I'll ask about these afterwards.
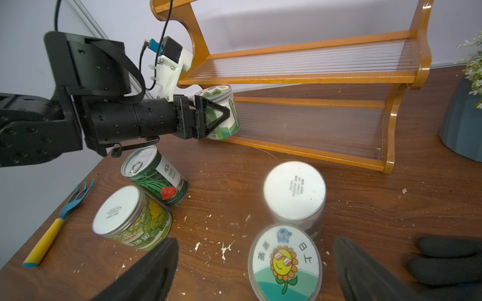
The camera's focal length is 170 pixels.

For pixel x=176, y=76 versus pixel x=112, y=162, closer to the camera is pixel x=176, y=76.
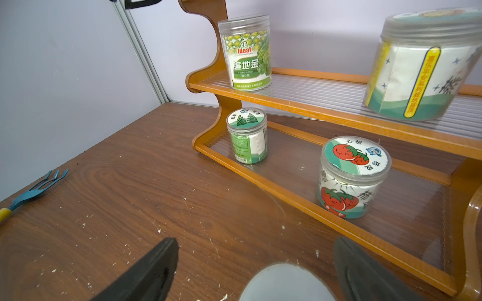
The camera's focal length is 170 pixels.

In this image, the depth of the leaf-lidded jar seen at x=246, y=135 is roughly 33 centimetres.
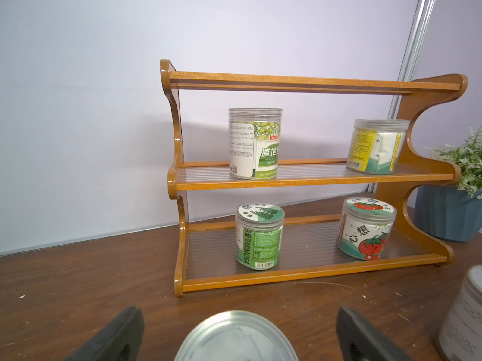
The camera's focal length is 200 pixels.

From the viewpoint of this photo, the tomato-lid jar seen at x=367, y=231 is 35 centimetres away.
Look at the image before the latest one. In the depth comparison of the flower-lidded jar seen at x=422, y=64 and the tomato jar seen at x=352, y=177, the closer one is the flower-lidded jar.
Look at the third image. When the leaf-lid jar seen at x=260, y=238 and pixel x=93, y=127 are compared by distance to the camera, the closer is the leaf-lid jar seen at x=260, y=238.
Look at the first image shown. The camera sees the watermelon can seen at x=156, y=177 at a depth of 34 centimetres.
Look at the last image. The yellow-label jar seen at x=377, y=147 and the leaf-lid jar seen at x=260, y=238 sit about 25 centimetres from each other.
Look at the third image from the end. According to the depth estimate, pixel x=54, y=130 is 19 centimetres from the camera.
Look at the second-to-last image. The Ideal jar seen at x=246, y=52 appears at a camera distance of 27 centimetres.
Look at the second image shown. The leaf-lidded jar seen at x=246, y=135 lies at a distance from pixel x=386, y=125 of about 21 centimetres.
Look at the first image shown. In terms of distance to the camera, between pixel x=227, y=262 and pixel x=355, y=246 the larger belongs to pixel x=227, y=262.
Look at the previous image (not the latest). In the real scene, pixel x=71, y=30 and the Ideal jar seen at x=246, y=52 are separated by 60 centimetres, point to point.
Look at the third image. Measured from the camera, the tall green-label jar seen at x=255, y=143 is 31 centimetres away.
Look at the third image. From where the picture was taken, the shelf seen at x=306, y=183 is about 32 centimetres away.
